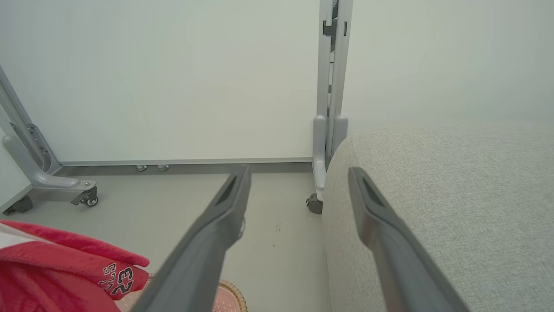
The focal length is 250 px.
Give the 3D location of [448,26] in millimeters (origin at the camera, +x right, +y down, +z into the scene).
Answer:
(446, -337, 600)

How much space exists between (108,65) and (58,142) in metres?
0.378

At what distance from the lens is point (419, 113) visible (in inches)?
28.88

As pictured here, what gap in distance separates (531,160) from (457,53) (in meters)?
0.462

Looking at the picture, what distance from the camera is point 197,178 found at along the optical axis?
2.990 feet

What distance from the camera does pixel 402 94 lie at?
2.315ft

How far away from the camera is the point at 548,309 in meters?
0.169

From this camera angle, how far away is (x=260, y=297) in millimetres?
543

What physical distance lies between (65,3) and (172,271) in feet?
2.866

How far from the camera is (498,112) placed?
0.714 m

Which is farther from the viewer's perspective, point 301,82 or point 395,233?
point 301,82

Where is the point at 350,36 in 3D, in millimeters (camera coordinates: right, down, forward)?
(195, -317, 635)

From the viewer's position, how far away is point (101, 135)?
83.9 centimetres

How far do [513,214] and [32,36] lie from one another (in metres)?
1.096

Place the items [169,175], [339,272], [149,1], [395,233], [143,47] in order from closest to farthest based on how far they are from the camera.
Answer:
1. [395,233]
2. [339,272]
3. [149,1]
4. [143,47]
5. [169,175]

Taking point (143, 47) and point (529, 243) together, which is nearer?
point (529, 243)

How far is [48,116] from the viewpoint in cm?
80.8

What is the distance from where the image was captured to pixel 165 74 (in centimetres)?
71.8

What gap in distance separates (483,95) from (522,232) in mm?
652

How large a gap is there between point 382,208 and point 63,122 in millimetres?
1052

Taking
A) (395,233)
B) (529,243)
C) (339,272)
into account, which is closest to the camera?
(395,233)

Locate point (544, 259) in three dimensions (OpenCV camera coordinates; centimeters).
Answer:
(23.8, 9.2, 19.8)

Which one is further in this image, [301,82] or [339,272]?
[301,82]
